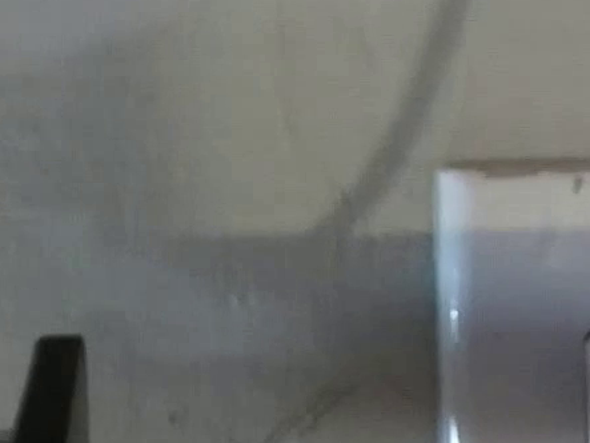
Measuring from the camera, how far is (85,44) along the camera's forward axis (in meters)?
0.178

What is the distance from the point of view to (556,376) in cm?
16.7

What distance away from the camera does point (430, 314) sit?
174 millimetres

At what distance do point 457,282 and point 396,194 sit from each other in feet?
0.063

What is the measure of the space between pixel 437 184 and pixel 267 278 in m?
0.034

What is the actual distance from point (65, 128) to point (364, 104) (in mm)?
54

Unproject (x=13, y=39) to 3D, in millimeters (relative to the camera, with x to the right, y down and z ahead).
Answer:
(-52, -34, 178)

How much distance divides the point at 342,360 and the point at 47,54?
0.254ft

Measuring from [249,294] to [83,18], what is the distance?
0.194 feet

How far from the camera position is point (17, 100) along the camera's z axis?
0.177 metres

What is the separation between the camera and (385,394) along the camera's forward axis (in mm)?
173

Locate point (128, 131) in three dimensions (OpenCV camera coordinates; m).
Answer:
(-0.030, -0.016, 0.177)

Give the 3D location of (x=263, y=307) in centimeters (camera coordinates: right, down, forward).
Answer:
(-0.6, 1.5, 17.4)

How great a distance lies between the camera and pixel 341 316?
0.174 m

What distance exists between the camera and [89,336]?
17.4cm

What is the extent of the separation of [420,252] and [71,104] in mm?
68

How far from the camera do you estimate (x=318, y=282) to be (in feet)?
0.573

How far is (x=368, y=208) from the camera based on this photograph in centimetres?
17.6
